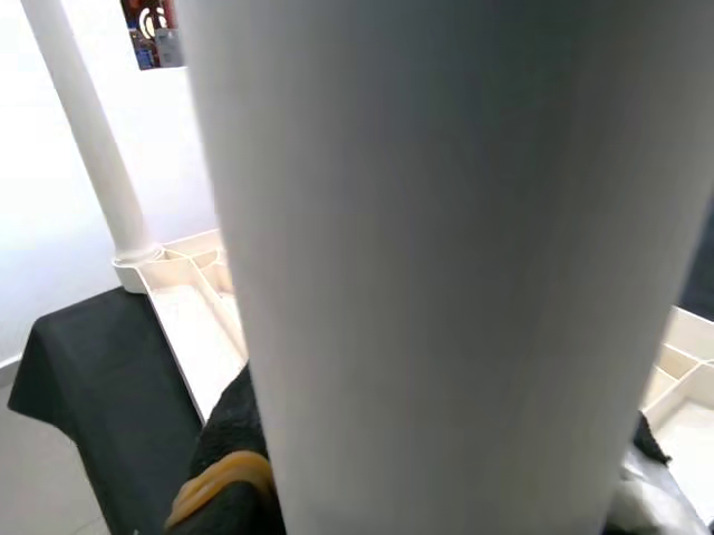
range offset the spot at (x=690, y=420) behind the spot at (x=505, y=213): 25 cm
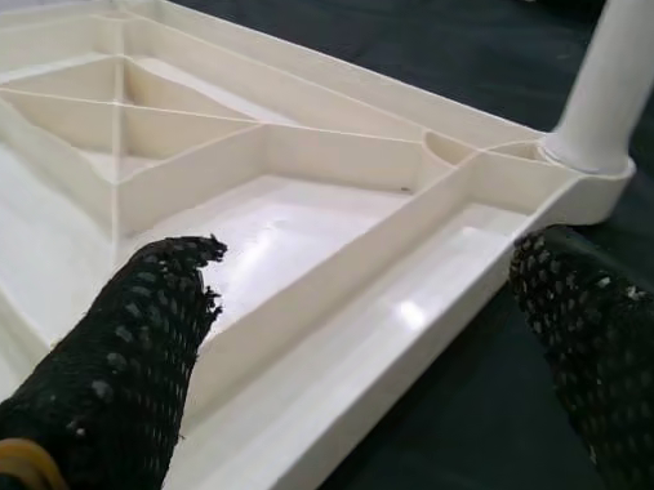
range offset the spot at (x=372, y=381) behind the spot at (x=634, y=330): 9 cm
